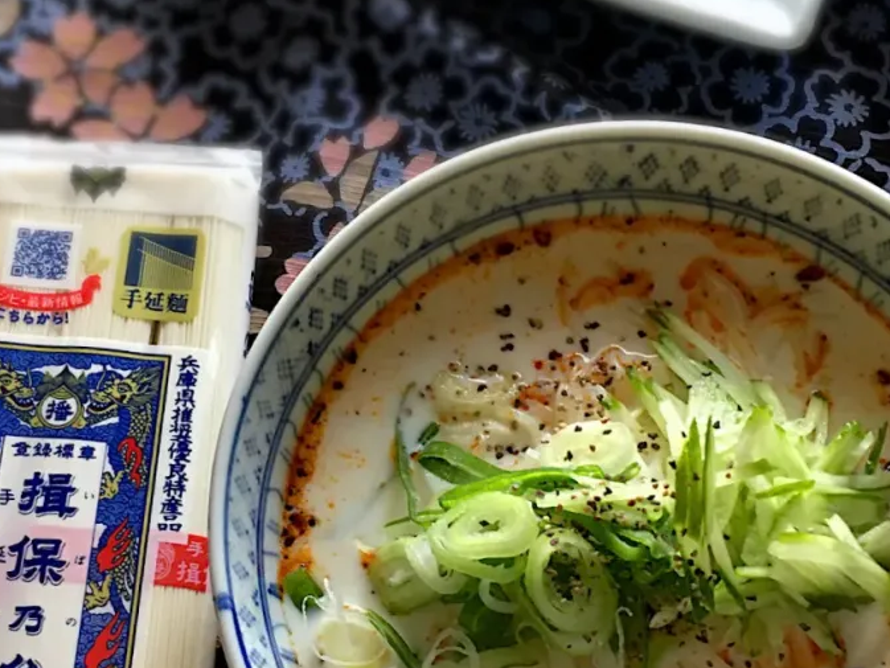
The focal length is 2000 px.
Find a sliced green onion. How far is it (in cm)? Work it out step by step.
Location: (485, 536)
Edges: (431, 550), (537, 520)
Size in pixels = √((537 - 431)² + (550 - 520)²) = 110 px
Physical size ≈ 2.2 cm
Distance = focal length · physical size / size in pixels = 2000 · 2.2 / 110 = 40.0 cm
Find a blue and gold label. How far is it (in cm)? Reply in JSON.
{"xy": [36, 609], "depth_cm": 43.1}
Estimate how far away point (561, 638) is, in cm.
39.4
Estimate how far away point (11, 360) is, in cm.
45.2
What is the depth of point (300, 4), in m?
0.506
